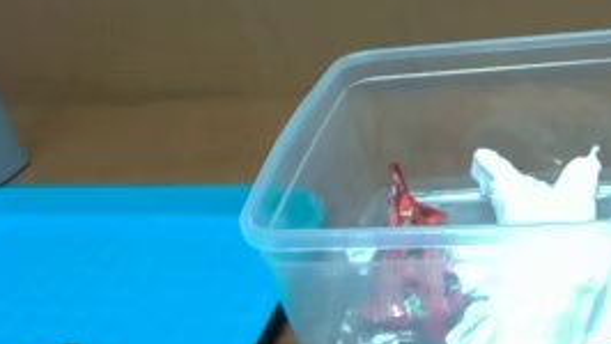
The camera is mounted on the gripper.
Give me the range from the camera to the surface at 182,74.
The distance between the camera and the surface at 182,74 comes out to 28.5 inches.
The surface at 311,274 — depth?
The surface at 311,274 lies at roughly 11.5 inches from the camera.
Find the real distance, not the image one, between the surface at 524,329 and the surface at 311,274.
Straight-line distance, the surface at 524,329 to the surface at 311,274: 3.5 inches.
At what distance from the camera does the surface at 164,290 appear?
Along the camera's viewing axis, the surface at 164,290 is 18.0 inches out.
